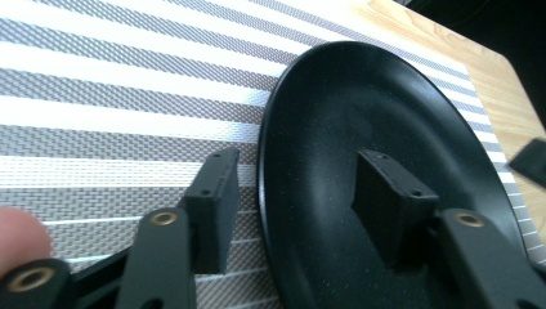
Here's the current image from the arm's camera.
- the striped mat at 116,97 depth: 11.8 centimeters
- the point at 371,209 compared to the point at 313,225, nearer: The point at 371,209
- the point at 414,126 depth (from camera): 20.7 centimeters
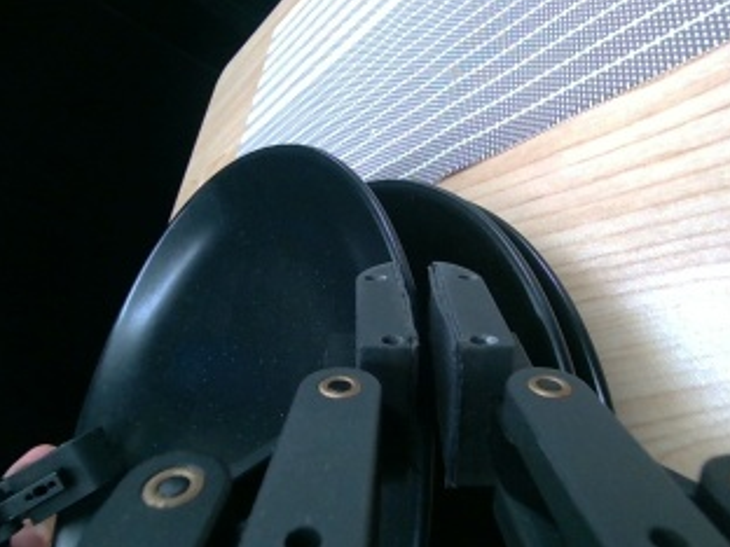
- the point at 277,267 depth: 19.2 centimeters
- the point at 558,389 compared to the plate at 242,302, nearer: The point at 558,389
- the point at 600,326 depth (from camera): 13.5 centimeters
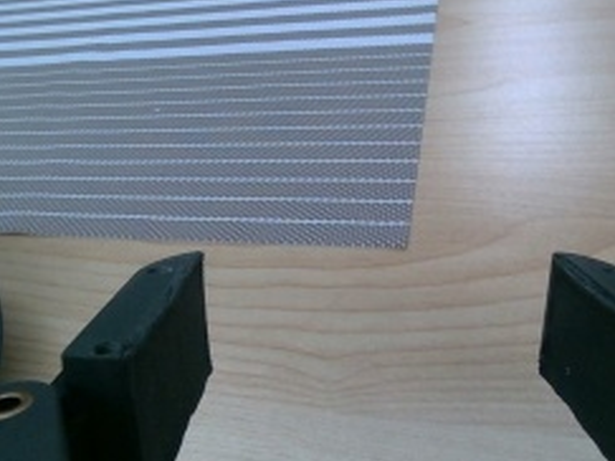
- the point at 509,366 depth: 16.8 centimeters
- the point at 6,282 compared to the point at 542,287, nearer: The point at 542,287
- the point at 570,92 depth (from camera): 25.5 centimeters
